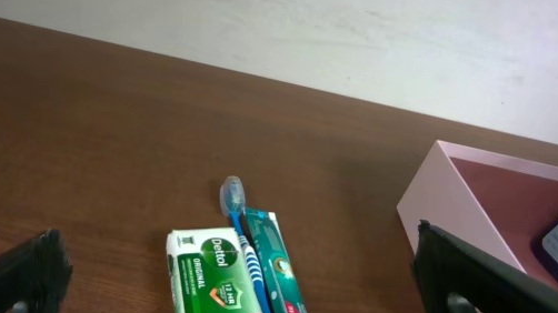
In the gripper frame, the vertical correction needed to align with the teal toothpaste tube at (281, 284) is 152 mm down.
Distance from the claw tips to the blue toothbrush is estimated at 238 mm.
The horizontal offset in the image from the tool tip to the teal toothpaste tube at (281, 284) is 28 mm right.
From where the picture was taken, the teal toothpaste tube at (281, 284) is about 263 mm away.
